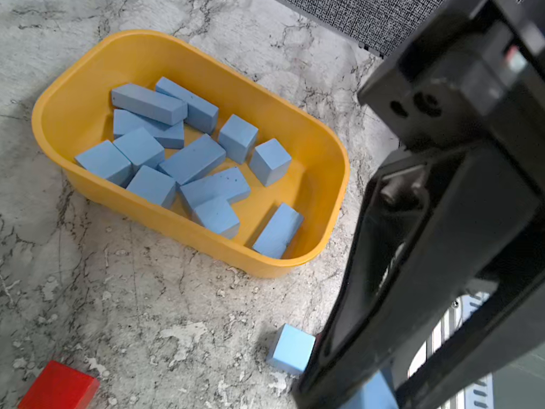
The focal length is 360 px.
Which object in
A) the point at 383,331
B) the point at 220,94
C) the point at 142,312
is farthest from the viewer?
the point at 220,94

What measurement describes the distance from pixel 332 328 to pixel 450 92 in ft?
0.213

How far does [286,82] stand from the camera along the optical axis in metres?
0.470

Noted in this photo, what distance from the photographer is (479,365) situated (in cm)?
7.7

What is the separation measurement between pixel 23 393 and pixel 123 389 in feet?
0.193

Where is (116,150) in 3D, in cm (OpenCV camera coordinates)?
(-12.5, -4.1, 33.3)

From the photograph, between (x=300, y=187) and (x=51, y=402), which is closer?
(x=51, y=402)

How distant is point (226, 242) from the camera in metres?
0.285

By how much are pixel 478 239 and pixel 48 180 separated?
35.0 centimetres

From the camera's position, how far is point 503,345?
0.076 meters

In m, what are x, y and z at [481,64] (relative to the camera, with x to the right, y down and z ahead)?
(0.043, -0.027, 0.068)

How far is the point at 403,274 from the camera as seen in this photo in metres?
0.074

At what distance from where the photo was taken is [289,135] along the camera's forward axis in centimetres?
38.8

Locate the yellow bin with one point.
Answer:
(331, 158)

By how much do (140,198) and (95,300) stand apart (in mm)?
87

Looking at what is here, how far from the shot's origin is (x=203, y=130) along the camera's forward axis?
1.279 ft

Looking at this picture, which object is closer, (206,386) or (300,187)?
(206,386)

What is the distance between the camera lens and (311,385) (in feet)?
0.289
